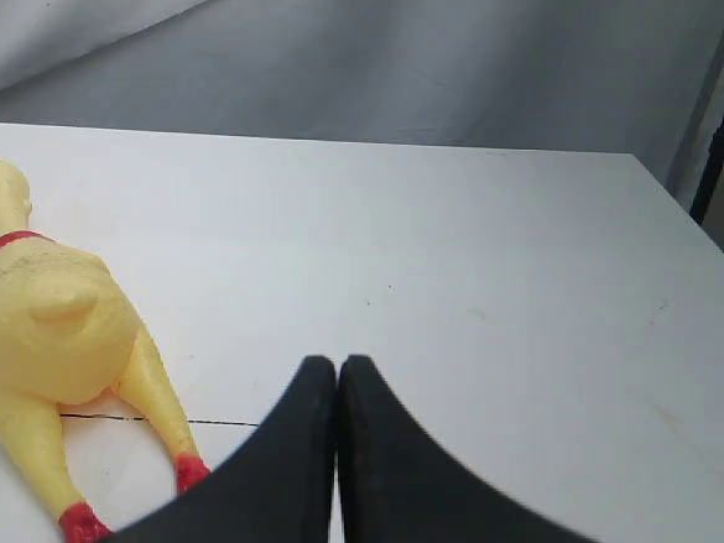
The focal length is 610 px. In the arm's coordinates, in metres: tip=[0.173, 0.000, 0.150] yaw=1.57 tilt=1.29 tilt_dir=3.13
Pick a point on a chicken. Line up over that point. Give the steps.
Chicken: at (45, 324)
Going straight down, the gripper lands: below the image
Error right in the image ≈ -0.131 m
Error up in the image ≈ 0.145 m
Image right, in the arm's axes = (cos(yaw), sin(yaw)) = (cos(1.57), sin(1.57)) = (0.001, 1.000)
Image up, in the arm's axes = (-sin(yaw), cos(yaw)) = (-1.000, 0.001)
Move = error right * image right + error up * image up = -0.131 * (0.001, 1.000) + 0.145 * (-1.000, 0.001) = (-0.145, -0.131) m
Goal = tip + move = (0.173, 0.000) + (-0.145, -0.131) = (0.028, -0.131) m
Distance to move = sqrt((-0.145)^2 + (-0.131)^2) = 0.195 m
Lined up to begin with (within 0.02 m)? 0.195 >= 0.02, so no
